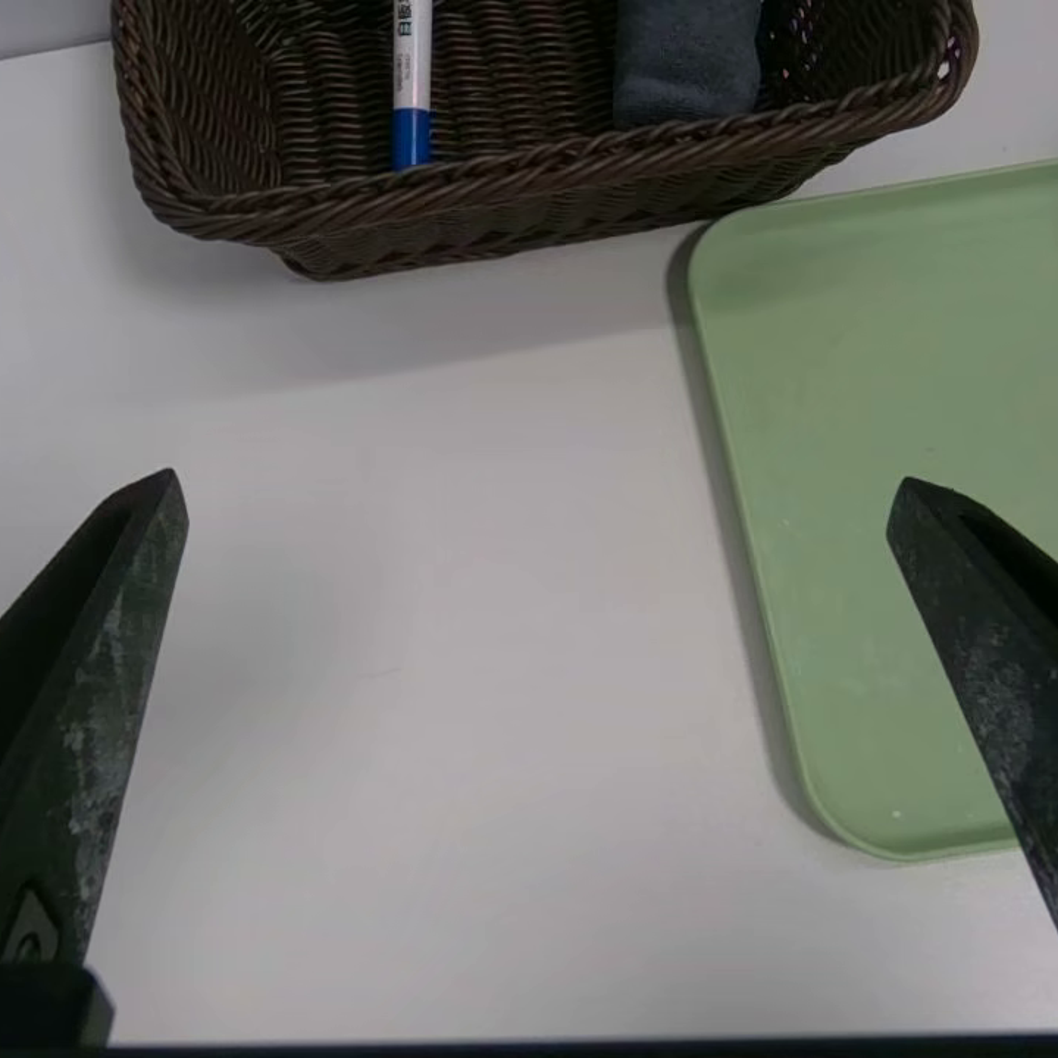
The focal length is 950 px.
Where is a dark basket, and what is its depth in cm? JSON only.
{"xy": [487, 193], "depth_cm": 32.2}
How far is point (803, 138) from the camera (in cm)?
31.8
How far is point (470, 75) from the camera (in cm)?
44.0
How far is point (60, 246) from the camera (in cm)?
44.7
